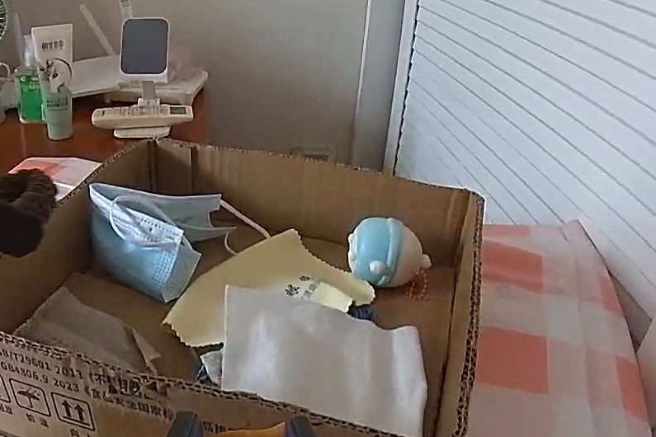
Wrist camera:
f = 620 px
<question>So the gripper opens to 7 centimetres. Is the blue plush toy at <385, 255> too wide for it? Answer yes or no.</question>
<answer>no</answer>
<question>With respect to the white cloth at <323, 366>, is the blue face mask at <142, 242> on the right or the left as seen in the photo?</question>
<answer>left</answer>
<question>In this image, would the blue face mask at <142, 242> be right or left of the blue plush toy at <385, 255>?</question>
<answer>left</answer>
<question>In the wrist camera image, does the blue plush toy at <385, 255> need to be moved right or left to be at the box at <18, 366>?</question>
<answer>left</answer>
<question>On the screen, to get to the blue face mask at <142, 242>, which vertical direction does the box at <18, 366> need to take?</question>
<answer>up</answer>
